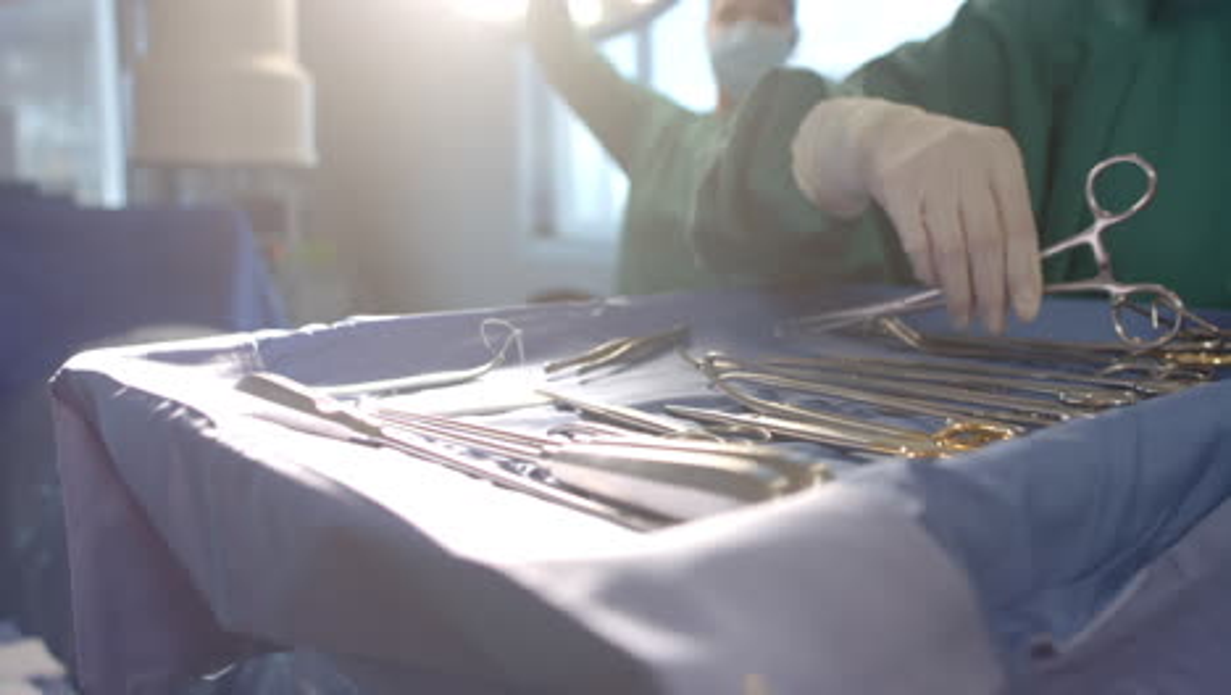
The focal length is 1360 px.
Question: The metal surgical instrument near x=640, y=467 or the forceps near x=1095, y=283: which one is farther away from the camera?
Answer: forceps

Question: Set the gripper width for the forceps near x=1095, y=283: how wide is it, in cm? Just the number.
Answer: 9.1

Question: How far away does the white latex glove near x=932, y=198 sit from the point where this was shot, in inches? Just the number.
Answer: 27.9

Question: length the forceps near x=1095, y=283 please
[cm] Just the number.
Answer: 19.6

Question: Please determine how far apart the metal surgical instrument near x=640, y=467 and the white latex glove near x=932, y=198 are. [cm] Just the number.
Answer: 31.8

